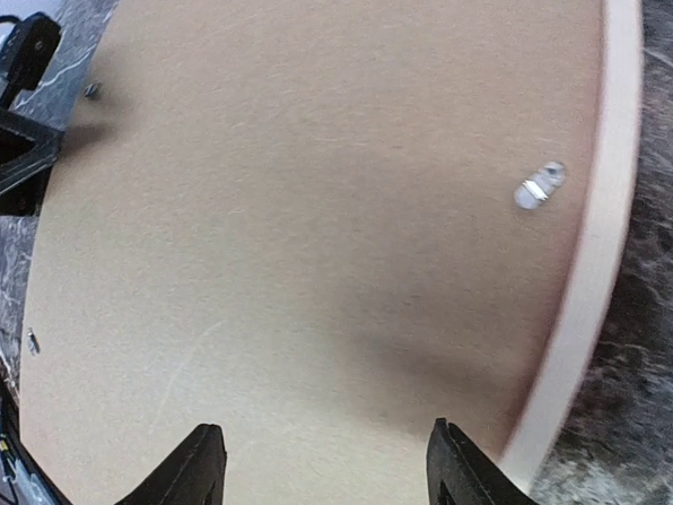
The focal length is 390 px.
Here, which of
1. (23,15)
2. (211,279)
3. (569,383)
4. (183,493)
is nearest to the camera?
(183,493)

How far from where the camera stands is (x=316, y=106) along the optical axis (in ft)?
0.517

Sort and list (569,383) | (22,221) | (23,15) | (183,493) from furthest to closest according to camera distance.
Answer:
(23,15)
(22,221)
(569,383)
(183,493)

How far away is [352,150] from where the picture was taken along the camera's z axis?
15.0 cm

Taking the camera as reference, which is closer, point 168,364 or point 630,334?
point 630,334

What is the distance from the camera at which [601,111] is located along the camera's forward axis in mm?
112

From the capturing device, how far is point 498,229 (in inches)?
4.96

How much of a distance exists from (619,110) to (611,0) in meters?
0.054

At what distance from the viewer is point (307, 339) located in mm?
146

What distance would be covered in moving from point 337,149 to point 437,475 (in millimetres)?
121

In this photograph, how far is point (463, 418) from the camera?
0.405 ft

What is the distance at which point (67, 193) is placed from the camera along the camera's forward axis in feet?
0.756

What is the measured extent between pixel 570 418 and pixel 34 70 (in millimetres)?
370

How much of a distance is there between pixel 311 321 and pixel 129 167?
0.477 feet

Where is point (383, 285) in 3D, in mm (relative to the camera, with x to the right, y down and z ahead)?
(17, 12, 139)

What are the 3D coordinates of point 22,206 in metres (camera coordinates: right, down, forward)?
(-0.230, -0.033, 0.217)

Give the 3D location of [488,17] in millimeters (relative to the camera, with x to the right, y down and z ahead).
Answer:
(65, -99, 135)

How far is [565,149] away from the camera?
0.389 ft

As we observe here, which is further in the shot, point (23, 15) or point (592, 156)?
point (23, 15)

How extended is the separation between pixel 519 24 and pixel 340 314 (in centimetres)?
14.0

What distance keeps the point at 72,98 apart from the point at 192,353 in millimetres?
337

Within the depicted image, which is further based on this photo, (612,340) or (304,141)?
(304,141)

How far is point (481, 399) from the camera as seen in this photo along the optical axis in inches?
4.79
